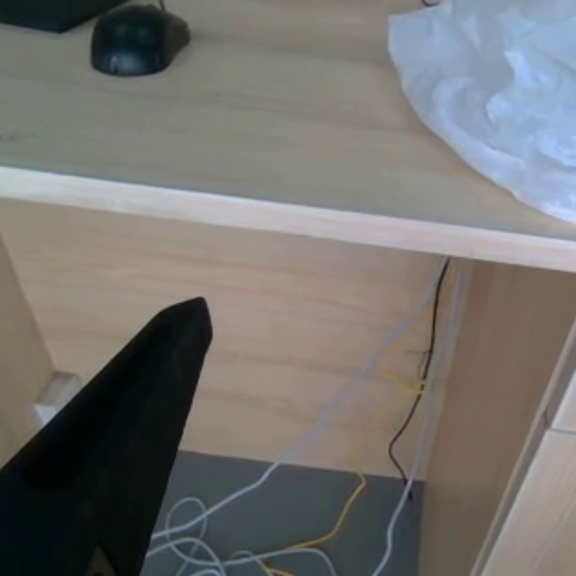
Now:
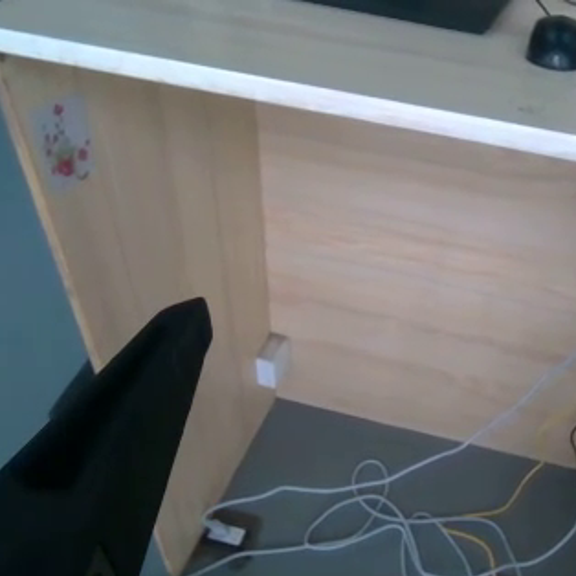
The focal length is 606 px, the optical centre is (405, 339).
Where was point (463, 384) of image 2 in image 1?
[274, 406]
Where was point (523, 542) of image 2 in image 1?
[350, 569]
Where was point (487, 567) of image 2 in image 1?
out of view
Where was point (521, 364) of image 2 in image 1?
[327, 381]
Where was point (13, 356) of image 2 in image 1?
out of view
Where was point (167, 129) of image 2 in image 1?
out of view
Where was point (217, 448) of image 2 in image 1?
out of view
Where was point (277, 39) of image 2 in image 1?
out of view
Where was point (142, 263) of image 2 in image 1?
out of view
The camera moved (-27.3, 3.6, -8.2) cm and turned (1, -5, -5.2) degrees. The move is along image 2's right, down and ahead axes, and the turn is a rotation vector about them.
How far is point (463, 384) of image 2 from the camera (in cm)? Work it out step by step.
In image 1: (274, 406)
Lens distortion: small
Corrected for the turn = (274, 406) rotated by (-1, 5, 5.2) degrees = (322, 406)
Disparity in x = 322 - 463 = -141 px
Pixels from centre = 322 - 405 = -83 px
Depth = (focal length · move right - pixels from centre · move ahead) / disparity = (606 · (-27.3) - (-83) · (-8.2)) / (-141) = (-16543.8 - 680.6) / (-141) = -17224.4 / (-141) = 122.2 cm
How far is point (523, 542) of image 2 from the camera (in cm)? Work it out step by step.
In image 1: (350, 569)
Lens distortion: small
Corrected for the turn = (350, 569) rotated by (-1, 5, 5.2) degrees = (382, 576)
Disparity in x = 382 - 523 = -141 px
Pixels from centre = 382 - 405 = -23 px
Depth = (focal length · move right - pixels from centre · move ahead) / disparity = (606 · (-27.3) - (-23) · (-8.2)) / (-141) = (-16543.8 - 188.6) / (-141) = -16732.4 / (-141) = 118.7 cm
